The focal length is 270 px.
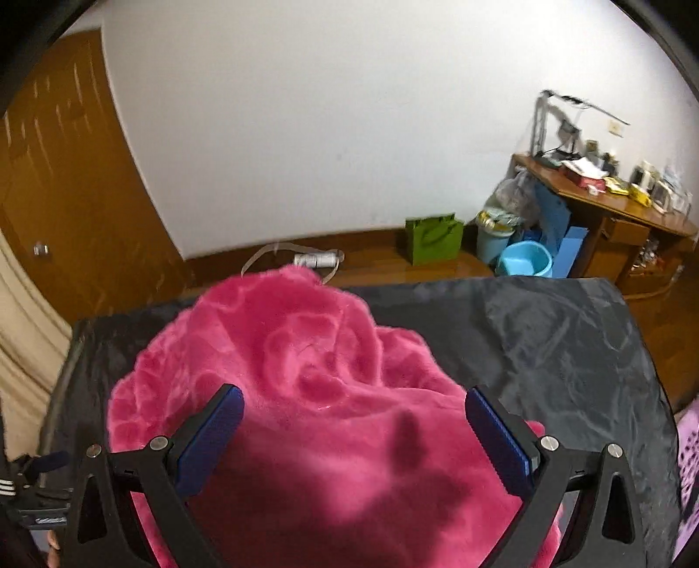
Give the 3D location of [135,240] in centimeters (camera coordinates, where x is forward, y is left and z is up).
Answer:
(117.3, 126.9, 38.0)

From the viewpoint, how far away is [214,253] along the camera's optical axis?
1620mm

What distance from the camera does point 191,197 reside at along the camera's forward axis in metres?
1.306

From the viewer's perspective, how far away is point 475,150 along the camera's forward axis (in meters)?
1.118

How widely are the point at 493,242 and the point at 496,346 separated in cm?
124.2

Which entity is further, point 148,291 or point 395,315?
point 148,291

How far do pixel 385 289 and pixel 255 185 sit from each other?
4.167 feet

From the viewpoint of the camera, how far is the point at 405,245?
160.2 centimetres

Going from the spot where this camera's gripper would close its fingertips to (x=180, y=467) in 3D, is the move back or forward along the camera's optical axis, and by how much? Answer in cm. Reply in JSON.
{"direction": "back", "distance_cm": 7.2}

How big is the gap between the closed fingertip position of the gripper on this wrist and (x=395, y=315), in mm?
198

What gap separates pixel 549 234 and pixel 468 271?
52.0 cm

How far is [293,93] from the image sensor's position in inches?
36.77

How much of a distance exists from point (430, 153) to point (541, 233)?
728mm

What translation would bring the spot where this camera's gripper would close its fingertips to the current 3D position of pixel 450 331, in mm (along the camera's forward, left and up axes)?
(166, -112, 6)

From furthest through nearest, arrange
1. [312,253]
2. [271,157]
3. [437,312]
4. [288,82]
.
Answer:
1. [312,253]
2. [271,157]
3. [288,82]
4. [437,312]

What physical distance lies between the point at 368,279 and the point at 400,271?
18.9 cm

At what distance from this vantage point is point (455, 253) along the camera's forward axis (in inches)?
57.62

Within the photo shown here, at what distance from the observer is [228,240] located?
155.9cm

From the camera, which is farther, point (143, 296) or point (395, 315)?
point (143, 296)

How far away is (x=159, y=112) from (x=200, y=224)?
0.782 meters

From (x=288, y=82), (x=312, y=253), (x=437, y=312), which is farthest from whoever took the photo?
(x=312, y=253)

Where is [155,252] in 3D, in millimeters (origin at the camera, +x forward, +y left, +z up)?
(1346, 1232, 330)

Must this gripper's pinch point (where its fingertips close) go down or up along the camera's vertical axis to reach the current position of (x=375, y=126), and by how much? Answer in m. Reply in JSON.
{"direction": "up", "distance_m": 0.882}

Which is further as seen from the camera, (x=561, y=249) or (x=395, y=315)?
(x=561, y=249)

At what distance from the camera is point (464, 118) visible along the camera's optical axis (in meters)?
0.998

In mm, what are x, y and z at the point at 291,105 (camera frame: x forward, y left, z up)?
(983, 281, 928)

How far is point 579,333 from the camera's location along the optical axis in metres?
0.258
